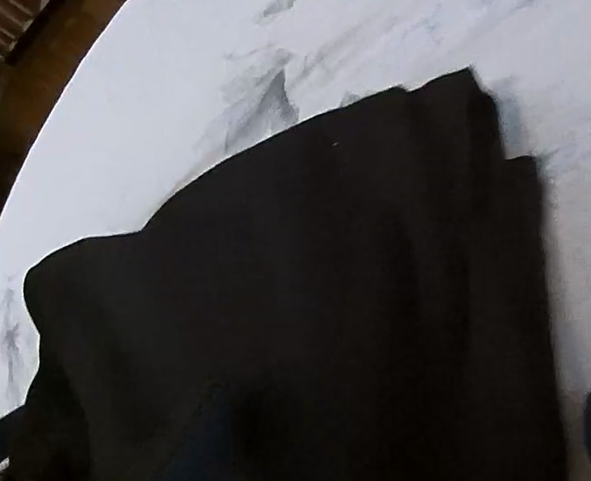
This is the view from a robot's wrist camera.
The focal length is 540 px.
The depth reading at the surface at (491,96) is 15.5 cm.
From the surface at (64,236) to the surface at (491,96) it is 25.5 cm.
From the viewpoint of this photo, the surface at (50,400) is 21.0 cm away.
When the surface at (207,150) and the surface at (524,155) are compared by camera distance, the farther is the surface at (207,150).
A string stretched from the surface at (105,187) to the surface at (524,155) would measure 22.8 cm.
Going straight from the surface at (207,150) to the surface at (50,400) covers 13.0 cm.
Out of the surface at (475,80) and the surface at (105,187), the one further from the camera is the surface at (105,187).
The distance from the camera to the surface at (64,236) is 30.7 cm.
